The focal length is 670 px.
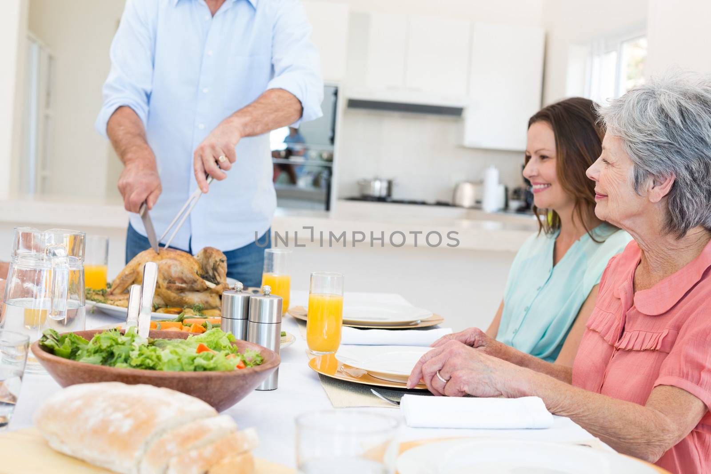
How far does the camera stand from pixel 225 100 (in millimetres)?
2092

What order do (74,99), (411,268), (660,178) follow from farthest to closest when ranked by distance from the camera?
1. (74,99)
2. (411,268)
3. (660,178)

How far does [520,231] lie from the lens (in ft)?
8.86

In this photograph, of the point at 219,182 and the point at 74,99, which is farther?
the point at 74,99

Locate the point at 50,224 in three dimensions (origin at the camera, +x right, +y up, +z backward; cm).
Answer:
(-120, 5, -265)

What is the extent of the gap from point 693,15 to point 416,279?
5.25ft

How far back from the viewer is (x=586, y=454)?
2.43 feet

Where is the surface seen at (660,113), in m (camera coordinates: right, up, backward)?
(0.52, 0.21, -1.15)

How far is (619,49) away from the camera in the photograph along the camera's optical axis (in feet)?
16.4

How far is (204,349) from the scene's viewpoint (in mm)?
835

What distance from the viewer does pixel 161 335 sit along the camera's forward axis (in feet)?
3.12

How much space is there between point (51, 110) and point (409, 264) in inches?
198

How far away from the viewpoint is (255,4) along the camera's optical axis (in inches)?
80.9

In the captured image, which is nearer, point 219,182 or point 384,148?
point 219,182

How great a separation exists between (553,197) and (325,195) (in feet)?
12.0

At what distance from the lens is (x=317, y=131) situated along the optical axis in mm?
5332

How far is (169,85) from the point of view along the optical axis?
2.06 meters

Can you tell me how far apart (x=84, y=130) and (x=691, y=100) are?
6.48 m

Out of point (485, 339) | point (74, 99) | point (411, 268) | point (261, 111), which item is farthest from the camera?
point (74, 99)

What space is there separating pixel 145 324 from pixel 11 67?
245 centimetres

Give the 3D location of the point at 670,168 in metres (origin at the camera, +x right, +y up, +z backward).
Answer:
(0.54, 0.12, -1.15)

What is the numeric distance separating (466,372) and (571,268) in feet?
2.65

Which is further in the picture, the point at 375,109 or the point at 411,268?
the point at 375,109
